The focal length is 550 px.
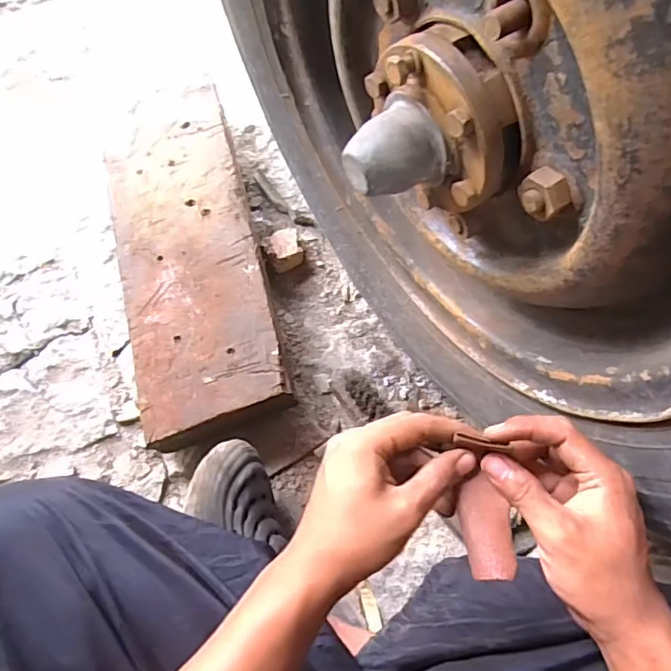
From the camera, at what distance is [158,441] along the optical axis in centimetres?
55.0

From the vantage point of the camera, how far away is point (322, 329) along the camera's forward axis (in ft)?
2.254

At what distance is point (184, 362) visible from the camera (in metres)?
0.571

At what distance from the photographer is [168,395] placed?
0.560 metres

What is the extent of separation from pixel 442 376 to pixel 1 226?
0.610 meters

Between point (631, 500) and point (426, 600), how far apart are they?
8.61 inches

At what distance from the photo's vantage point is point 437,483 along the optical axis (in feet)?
1.142

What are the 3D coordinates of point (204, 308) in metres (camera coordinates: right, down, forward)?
(-0.140, -0.029, 0.588)

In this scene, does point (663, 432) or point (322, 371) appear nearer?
point (663, 432)

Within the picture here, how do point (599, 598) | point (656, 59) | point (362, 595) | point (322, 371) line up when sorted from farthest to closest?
point (322, 371) → point (362, 595) → point (599, 598) → point (656, 59)

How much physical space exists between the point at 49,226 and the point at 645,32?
2.362 feet

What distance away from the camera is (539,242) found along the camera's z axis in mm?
372

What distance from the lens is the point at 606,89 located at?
0.797 ft

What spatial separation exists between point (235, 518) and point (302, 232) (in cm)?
39.9

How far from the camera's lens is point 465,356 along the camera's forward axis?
1.717 ft

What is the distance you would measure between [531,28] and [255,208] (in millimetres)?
536

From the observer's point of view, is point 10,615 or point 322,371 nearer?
point 10,615

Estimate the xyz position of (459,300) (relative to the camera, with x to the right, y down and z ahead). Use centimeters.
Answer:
(11.9, -3.3, 52.7)

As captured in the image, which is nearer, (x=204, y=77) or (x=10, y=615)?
(x=10, y=615)

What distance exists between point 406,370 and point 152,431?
0.298 metres

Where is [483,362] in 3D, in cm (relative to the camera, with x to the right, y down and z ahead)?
(13.5, 2.5, 50.3)

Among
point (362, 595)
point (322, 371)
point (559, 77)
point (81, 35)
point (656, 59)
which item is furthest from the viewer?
point (81, 35)

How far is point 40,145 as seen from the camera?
787 millimetres
